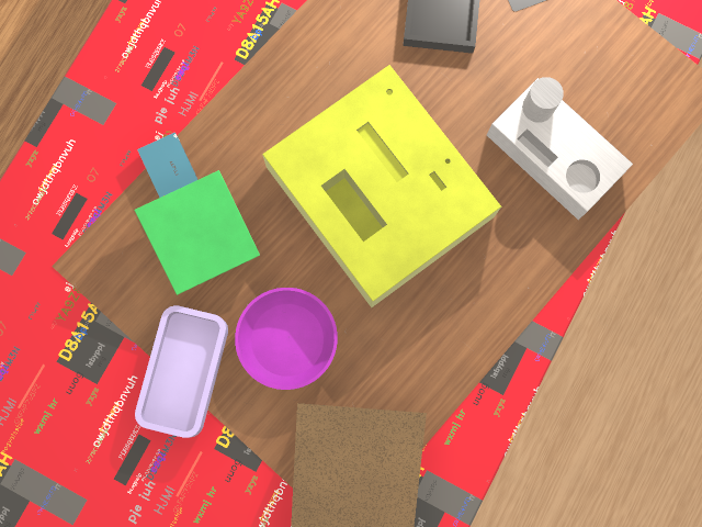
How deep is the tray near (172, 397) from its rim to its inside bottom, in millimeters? 12 millimeters
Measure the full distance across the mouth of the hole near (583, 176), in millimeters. 33 millimeters
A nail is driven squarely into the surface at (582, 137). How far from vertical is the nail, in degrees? 0 degrees
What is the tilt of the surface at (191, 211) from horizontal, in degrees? 17 degrees
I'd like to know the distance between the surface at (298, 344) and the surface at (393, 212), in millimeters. 158 millimeters
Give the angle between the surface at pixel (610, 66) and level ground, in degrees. 0 degrees
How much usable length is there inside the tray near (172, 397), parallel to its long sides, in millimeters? 108 millimeters
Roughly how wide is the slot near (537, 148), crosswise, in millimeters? 15 millimeters
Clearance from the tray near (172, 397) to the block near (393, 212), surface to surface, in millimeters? 124 millimeters
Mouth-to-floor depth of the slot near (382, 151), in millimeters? 5 millimeters
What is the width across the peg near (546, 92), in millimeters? 31 millimeters
